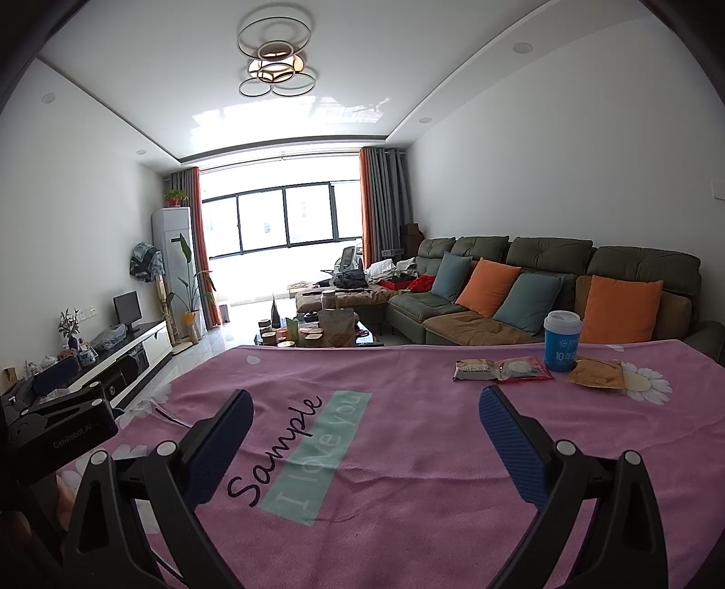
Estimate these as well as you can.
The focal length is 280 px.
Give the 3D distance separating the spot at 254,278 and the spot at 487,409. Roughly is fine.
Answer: The real-world distance between the spot at 254,278 and the spot at 487,409 is approximately 5.2 m.
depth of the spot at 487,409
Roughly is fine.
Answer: The camera is separated from the spot at 487,409 by 0.1 m.
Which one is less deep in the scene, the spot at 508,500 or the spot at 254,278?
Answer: Of the spot at 508,500 and the spot at 254,278, the camera is closer to the spot at 508,500.
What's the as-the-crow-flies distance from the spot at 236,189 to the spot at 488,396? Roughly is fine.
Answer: A string stretched from the spot at 236,189 to the spot at 488,396 would measure 5.3 m.
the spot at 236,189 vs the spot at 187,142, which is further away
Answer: Comparing how far the spot at 236,189 and the spot at 187,142 are from the camera, the farther is the spot at 236,189.
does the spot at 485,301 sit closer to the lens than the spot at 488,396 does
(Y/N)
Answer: N
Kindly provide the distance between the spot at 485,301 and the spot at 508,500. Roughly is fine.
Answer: Going straight from the spot at 485,301 to the spot at 508,500 covers 1.7 m.
